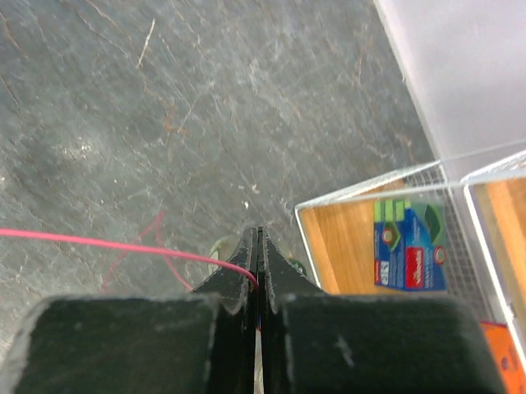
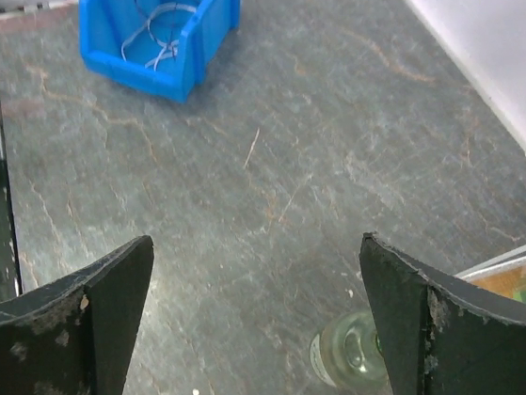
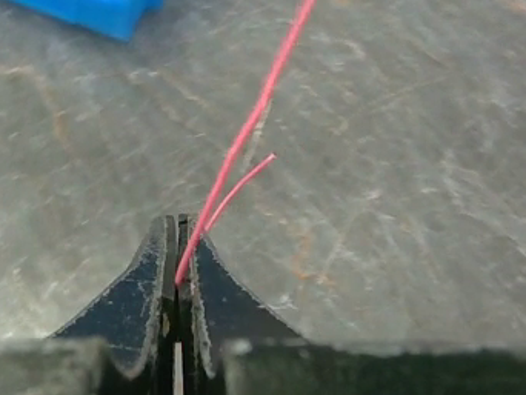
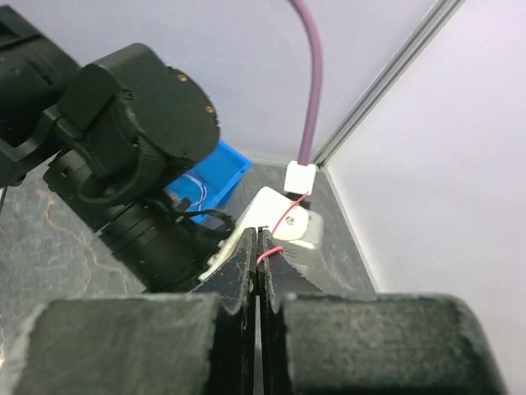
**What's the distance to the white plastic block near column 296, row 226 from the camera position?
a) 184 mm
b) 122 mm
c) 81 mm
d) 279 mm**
a

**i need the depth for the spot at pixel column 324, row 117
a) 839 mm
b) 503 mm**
a

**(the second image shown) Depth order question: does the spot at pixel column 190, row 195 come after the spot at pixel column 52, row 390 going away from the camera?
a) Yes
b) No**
a

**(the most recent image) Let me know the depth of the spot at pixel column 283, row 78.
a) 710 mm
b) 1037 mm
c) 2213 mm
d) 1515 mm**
a

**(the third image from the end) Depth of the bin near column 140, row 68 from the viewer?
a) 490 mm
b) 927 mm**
a

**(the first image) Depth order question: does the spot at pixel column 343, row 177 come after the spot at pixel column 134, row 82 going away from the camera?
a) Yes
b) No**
a

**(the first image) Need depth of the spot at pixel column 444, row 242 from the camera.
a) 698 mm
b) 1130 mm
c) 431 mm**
c

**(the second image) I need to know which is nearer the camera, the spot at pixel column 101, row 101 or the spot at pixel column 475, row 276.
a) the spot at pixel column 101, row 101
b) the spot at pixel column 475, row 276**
b

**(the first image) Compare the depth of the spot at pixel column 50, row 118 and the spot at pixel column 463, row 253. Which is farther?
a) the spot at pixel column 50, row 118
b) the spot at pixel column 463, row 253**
b

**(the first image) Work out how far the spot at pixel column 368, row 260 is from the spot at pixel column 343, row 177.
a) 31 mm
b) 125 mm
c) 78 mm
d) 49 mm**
b

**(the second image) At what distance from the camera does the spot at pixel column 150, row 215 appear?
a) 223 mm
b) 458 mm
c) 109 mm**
b

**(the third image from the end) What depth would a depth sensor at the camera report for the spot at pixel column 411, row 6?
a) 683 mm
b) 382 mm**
a

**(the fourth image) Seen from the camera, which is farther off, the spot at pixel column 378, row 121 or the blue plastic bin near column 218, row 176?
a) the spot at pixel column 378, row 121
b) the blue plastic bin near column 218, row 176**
a

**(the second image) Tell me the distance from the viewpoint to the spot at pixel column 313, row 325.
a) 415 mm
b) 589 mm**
a

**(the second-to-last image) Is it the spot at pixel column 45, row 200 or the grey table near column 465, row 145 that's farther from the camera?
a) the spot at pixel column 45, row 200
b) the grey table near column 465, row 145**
b

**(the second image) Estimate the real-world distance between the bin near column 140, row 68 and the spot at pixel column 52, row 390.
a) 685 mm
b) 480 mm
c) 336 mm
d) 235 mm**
b

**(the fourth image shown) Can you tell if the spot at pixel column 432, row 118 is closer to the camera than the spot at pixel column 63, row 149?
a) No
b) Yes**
a

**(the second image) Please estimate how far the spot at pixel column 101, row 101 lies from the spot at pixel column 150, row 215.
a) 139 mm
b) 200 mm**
b

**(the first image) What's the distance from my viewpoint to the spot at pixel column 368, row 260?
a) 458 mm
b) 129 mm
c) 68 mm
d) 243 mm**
a

